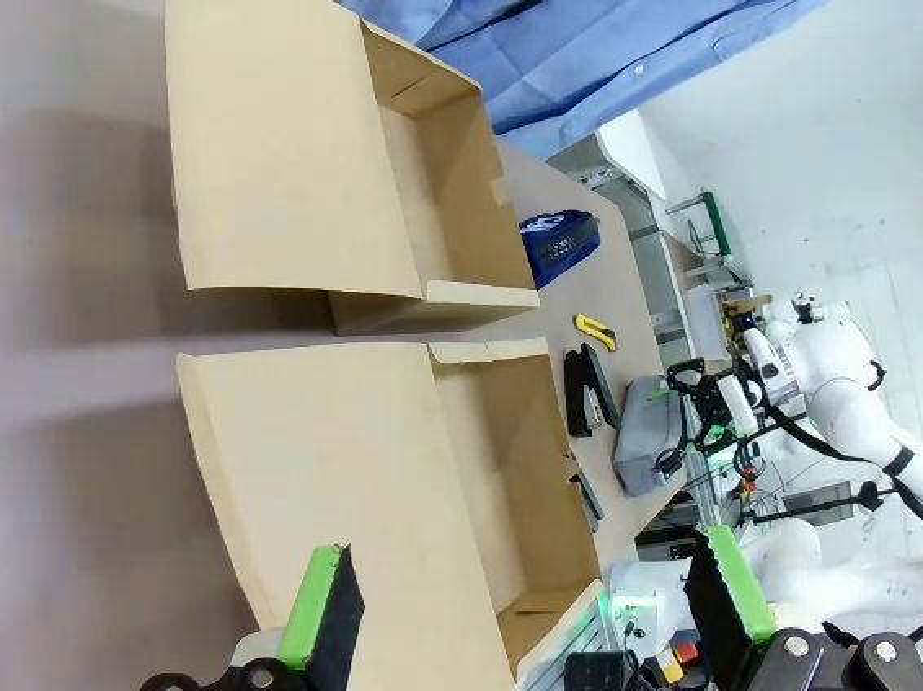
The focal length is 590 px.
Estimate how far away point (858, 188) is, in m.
2.592
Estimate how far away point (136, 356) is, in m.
0.292
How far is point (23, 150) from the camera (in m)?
0.235
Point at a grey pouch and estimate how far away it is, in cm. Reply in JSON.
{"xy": [649, 432], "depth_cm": 86.4}
